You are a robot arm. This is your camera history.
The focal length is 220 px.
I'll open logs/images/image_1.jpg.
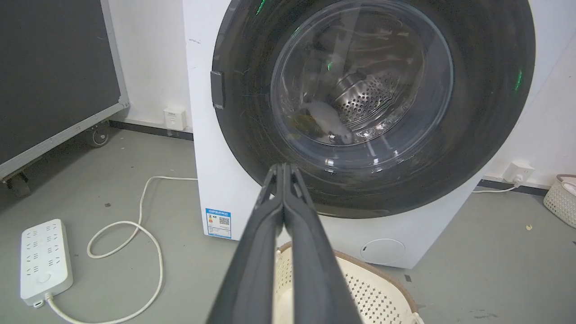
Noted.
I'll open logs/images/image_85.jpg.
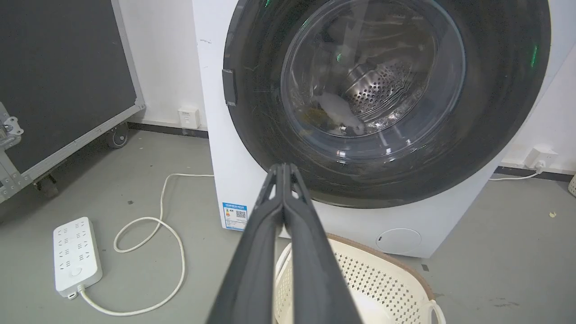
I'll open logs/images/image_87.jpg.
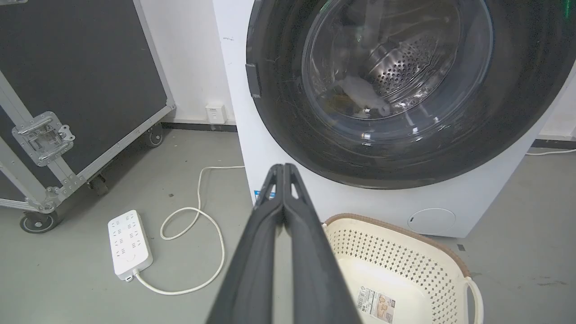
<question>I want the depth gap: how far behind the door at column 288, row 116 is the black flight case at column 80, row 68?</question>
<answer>approx. 24.5 centimetres</answer>
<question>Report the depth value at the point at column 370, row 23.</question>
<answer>approx. 37.1 centimetres</answer>
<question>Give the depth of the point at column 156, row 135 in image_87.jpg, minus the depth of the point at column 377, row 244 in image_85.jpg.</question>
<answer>53.0 centimetres</answer>
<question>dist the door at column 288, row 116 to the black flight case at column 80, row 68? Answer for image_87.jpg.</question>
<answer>approx. 74.7 centimetres</answer>
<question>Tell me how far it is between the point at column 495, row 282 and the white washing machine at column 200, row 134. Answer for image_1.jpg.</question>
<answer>approx. 94.4 centimetres</answer>
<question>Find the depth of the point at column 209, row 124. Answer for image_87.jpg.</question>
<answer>approx. 123.1 centimetres</answer>
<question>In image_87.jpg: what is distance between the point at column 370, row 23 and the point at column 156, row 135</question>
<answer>approx. 112.2 centimetres</answer>
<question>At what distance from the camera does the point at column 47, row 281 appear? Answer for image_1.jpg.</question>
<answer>approx. 47.7 centimetres</answer>
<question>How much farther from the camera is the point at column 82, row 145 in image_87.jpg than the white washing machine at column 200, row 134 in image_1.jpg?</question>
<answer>26.0 centimetres</answer>
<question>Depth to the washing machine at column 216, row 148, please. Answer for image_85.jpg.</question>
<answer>approx. 50.2 centimetres</answer>
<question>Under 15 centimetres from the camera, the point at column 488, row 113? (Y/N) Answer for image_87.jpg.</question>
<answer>N</answer>
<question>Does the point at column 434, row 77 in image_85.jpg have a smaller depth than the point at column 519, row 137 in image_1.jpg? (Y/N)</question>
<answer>Y</answer>
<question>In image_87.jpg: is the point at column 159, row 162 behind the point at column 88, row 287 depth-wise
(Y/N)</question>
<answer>Y</answer>
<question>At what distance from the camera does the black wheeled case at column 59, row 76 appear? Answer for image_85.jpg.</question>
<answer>approx. 67.7 centimetres</answer>
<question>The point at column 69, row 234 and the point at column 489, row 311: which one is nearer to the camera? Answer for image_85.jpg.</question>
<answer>the point at column 489, row 311</answer>
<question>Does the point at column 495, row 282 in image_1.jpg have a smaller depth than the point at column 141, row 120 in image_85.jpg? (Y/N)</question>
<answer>Y</answer>
